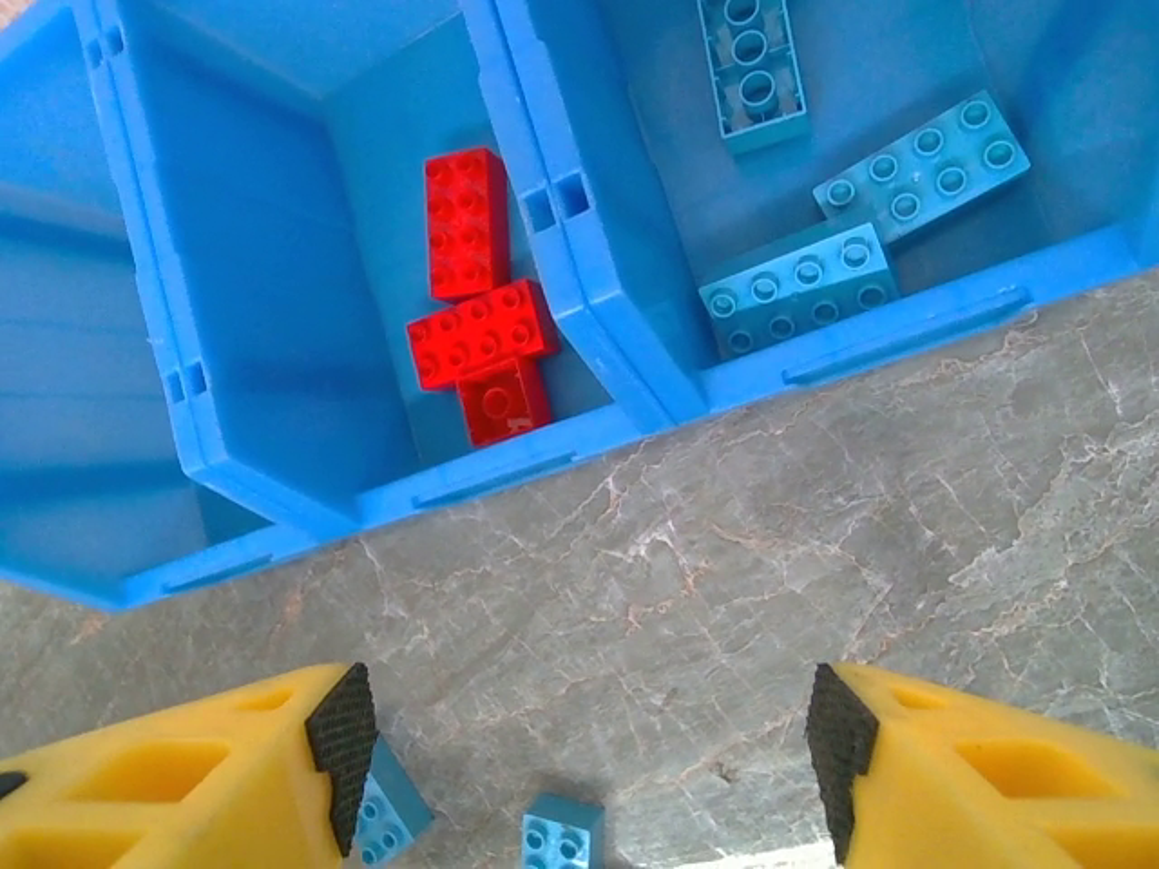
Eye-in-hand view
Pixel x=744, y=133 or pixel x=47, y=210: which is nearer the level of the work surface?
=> pixel x=744, y=133
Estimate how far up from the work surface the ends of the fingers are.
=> 209 millimeters
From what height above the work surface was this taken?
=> 296 millimeters
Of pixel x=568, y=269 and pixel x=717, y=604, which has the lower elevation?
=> pixel x=717, y=604
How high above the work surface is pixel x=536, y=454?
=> 55 millimeters
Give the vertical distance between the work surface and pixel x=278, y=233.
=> 58 millimeters
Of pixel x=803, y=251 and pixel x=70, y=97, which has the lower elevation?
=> pixel x=803, y=251
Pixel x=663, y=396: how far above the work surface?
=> 71 millimeters
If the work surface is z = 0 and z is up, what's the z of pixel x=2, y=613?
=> 0 millimeters
